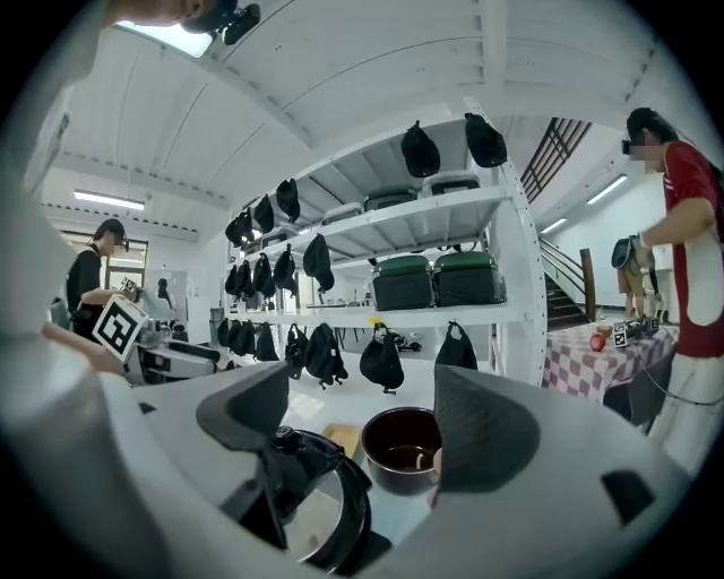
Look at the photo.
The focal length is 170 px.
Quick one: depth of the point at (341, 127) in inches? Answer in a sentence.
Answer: The distance from the camera to the point at (341, 127) is 54.4 in.
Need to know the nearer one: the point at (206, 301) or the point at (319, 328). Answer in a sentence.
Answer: Looking at the point at (206, 301) and the point at (319, 328), the camera sits closer to the point at (319, 328).
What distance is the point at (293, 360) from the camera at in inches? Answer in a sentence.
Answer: The camera depth at the point at (293, 360) is 32.8 in.
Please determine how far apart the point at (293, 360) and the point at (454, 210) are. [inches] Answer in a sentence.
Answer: The point at (293, 360) and the point at (454, 210) sit about 41.7 in from each other.
